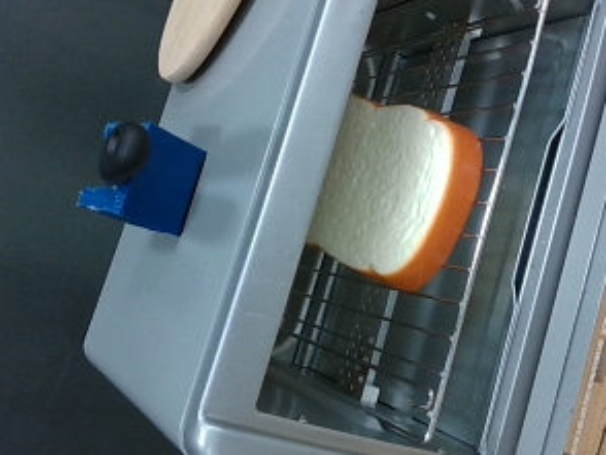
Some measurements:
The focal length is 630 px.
**Say which is nearer to the lens: the surface at x=580, y=386 or the surface at x=349, y=303.**
The surface at x=580, y=386.

**please estimate depth for the surface at x=83, y=453**
Approx. 0.697 m.

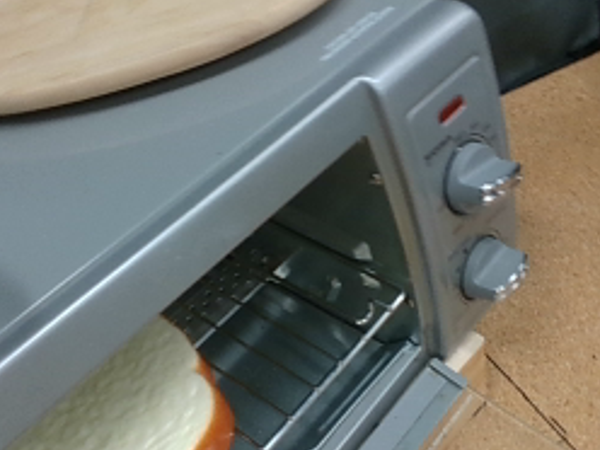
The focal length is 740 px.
**Say which is nearer to the lens: the surface at x=327, y=10 or the surface at x=182, y=235.**
The surface at x=182, y=235.

**please estimate depth for the surface at x=139, y=52**
Approx. 0.315 m.

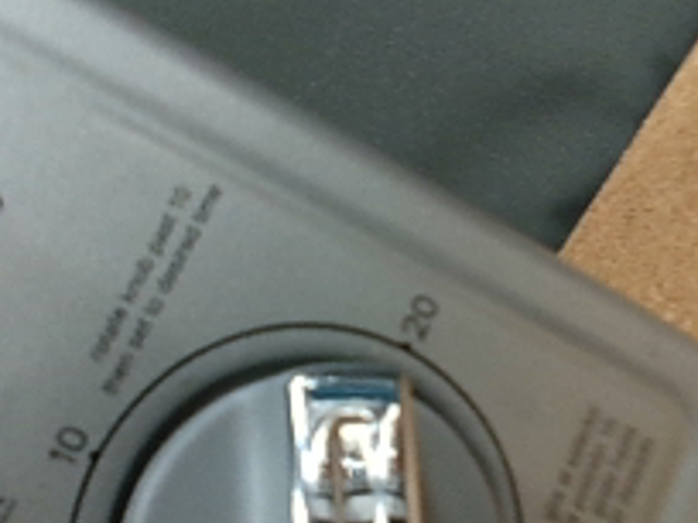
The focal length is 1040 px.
**please estimate depth for the surface at x=559, y=282**
Approx. 0.108 m.

